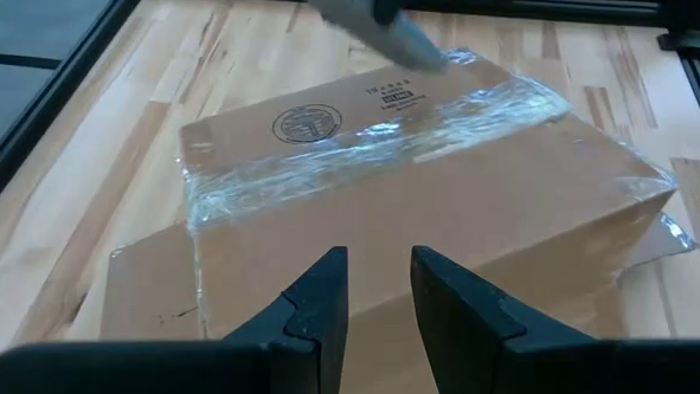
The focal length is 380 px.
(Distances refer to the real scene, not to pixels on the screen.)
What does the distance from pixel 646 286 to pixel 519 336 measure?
1.165ft

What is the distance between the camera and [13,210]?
14.90 inches

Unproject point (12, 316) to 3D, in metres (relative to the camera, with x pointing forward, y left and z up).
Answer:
(0.325, 0.290, -0.103)

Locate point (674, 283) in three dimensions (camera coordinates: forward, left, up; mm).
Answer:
(327, -279, -74)

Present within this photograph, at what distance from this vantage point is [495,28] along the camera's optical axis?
0.508 m

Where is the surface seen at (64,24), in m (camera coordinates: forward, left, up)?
(2.043, 1.537, 0.930)

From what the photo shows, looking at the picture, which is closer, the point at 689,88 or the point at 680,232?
the point at 680,232

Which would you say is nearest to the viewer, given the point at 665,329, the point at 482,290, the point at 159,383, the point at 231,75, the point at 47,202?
the point at 159,383

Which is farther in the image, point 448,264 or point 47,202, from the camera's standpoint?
point 47,202

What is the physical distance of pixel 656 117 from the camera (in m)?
0.423

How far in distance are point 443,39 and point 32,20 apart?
2535mm

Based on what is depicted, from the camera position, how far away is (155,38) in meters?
0.516

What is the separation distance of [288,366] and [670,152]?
19.73 inches

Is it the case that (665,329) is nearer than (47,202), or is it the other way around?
(665,329)

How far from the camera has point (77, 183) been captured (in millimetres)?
393

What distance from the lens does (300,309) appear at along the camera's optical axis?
0.068 metres

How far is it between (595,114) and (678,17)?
199 mm

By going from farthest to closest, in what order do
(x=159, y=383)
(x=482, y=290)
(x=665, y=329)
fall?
(x=665, y=329) → (x=482, y=290) → (x=159, y=383)

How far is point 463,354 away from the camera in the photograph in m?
0.071

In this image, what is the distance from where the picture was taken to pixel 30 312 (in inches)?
12.82

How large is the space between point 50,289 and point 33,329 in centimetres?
3.5

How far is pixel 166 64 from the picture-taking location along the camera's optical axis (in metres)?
0.488
